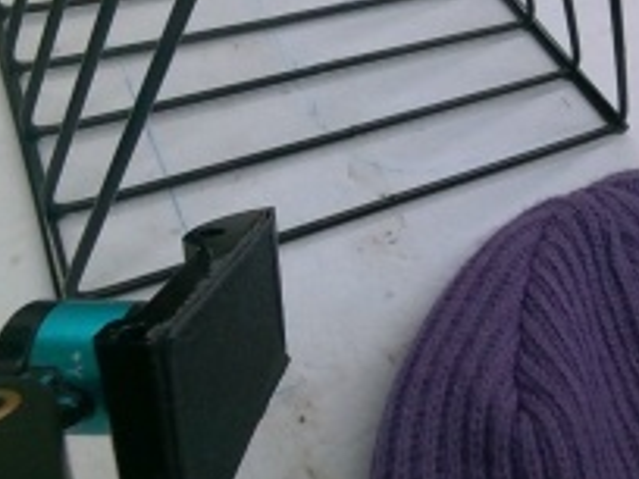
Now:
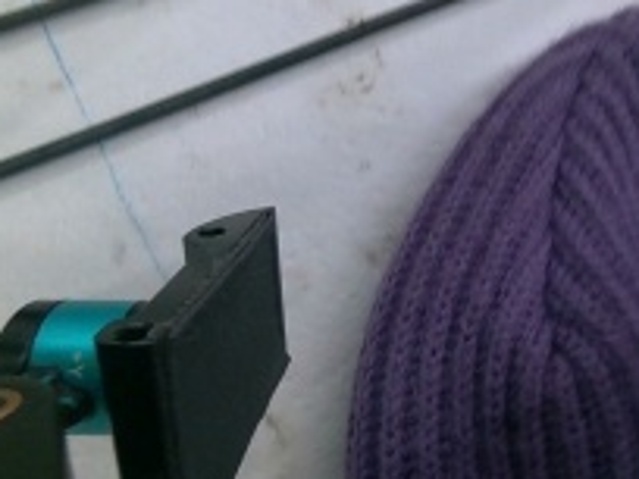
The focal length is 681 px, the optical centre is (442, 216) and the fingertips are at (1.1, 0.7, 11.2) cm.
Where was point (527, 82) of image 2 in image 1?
[505, 234]
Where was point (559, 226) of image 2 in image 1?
[525, 327]
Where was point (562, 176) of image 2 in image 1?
[528, 294]
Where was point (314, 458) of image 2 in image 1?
out of view
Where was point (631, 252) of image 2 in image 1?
[577, 347]
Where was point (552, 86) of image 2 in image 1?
[522, 236]
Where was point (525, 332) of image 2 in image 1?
[499, 393]
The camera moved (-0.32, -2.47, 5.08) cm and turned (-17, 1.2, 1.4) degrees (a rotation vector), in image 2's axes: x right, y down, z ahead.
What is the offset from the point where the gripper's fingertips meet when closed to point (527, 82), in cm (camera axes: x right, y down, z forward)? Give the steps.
Same point in image 1: (505, 234)
Lens distortion: small
Without the rotation = (505, 234) rotated by (17, -1.2, -1.4) degrees = (491, 26)
Shift in y = 26 - 82 = -56 px
Pixels from centre = 26 - 216 = -190 px
Depth = (focal length * move down - pixels from centre * move ahead) / shift = (681 * (-2.47) - (-190) * 5.08) / (-56) = (-1682.07 - (-965.2)) / (-56) = -716.87 / (-56) = 12.8 cm
Right of the camera = (x - centre x) * depth / focal length = (527 - 442) * 12.8 / 681 = 1.6 cm
Down from the camera = (y - centre y) * depth / focal length = (82 - 216) * 12.8 / 681 = -2.5 cm
From the fingertips = (right, down, depth) - fingertips = (1.6, -2.5, 12.8) - (1.1, 0.7, 11.2) = (0.5, -3.2, 1.6) cm
Would closing now pinch that exact spot? no
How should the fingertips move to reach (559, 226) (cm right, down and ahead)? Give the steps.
Same point in image 1: (525, 327)
Lens distortion: small
Without the rotation = (525, 327) rotated by (17, -1.2, -1.4) degrees = (510, 122)
Shift in y = 122 - 226 = -104 px
Pixels from centre = 122 - 216 = -94 px
Depth = (focal length * move down - pixels from centre * move ahead) / shift = (681 * (-2.47) - (-94) * 5.08) / (-104) = (-1682.07 - (-477.52)) / (-104) = -1204.55 / (-104) = 11.6 cm
Right of the camera = (x - centre x) * depth / focal length = (559 - 442) * 11.6 / 681 = 2.0 cm
Down from the camera = (y - centre y) * depth / focal length = (226 - 216) * 11.6 / 681 = 0.2 cm
From the fingertips = (right, down, depth) - fingertips = (2.0, 0.2, 11.6) - (1.1, 0.7, 11.2) = (0.9, -0.5, 0.4) cm
Would closing now pinch that exact spot? yes
